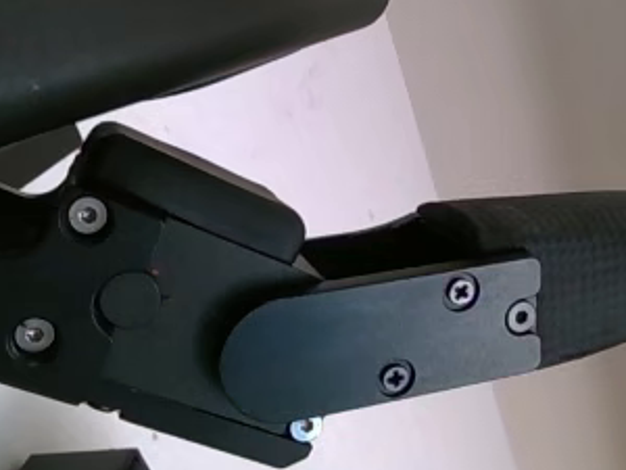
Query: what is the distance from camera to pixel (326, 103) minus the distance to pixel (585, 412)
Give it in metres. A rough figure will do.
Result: approximately -0.23 metres
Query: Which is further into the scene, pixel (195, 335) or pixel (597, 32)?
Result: pixel (597, 32)
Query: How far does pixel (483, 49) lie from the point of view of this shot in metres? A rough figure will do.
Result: approximately 0.50 metres
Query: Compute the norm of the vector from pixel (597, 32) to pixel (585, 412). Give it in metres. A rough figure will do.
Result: approximately 0.32 metres
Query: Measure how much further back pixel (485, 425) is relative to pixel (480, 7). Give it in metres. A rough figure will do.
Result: approximately 0.15 metres
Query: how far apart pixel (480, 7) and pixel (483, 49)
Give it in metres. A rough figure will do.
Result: approximately 0.03 metres
